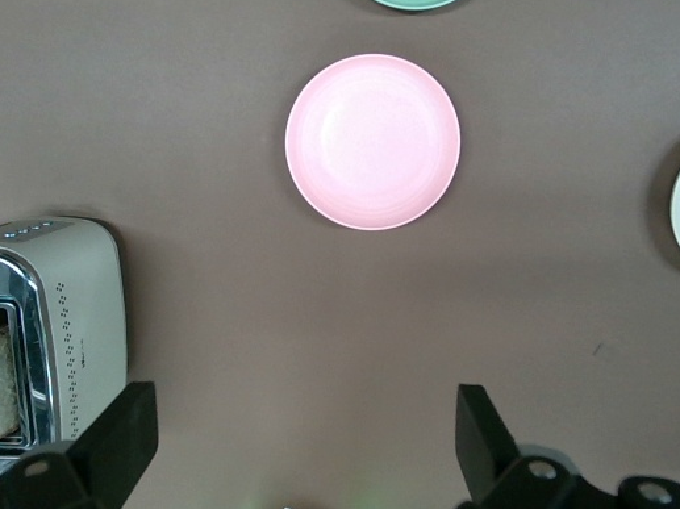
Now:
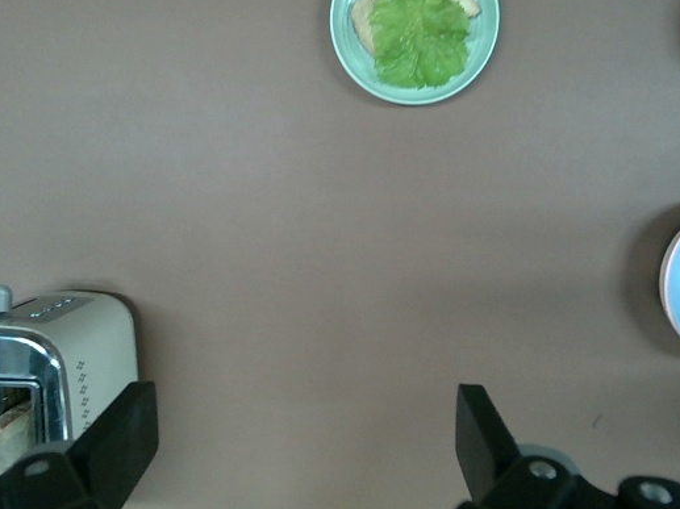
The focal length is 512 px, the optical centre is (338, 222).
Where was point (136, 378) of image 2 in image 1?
[122, 306]
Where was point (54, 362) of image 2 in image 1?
[31, 282]
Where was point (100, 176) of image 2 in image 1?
[76, 92]
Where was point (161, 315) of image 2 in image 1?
[146, 241]
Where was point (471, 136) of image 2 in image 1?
[476, 47]
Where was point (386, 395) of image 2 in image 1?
[382, 322]
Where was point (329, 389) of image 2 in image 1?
[324, 317]
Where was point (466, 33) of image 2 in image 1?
out of view
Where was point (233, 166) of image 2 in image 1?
[219, 80]
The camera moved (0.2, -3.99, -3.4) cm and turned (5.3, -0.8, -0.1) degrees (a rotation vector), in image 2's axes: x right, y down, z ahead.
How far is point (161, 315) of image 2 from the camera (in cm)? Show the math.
In image 1: (146, 241)
Lens distortion: small
Corrected for the turn = (146, 241) rotated by (-5.3, 0.8, 0.1) degrees = (153, 288)
Shift in y = 288 - 315 = -27 px
Pixels from centre = 288 - 222 = 66 px
Depth = (focal length * move down - pixels from centre * move ahead) / shift = (512 * (-3.99) - 66 * (-3.4)) / (-27) = (-2042.88 - (-224.4)) / (-27) = -1818.48 / (-27) = 67.4 cm
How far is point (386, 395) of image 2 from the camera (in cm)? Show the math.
In image 1: (382, 322)
Lens distortion: small
Corrected for the turn = (382, 322) rotated by (-5.3, 0.8, 0.1) degrees = (390, 372)
Shift in y = 372 - 395 = -23 px
Pixels from centre = 372 - 222 = 150 px
Depth = (focal length * move down - pixels from centre * move ahead) / shift = (512 * (-3.99) - 150 * (-3.4)) / (-23) = (-2042.88 - (-510)) / (-23) = -1532.88 / (-23) = 66.6 cm
